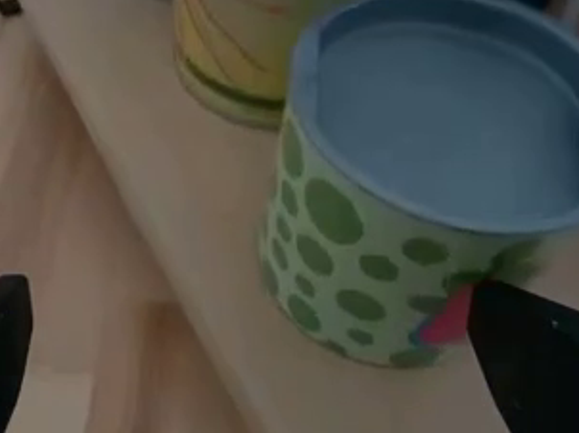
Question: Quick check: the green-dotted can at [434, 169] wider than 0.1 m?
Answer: no

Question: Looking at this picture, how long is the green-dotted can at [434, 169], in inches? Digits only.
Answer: 3.2

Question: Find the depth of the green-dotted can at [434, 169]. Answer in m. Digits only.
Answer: 0.110

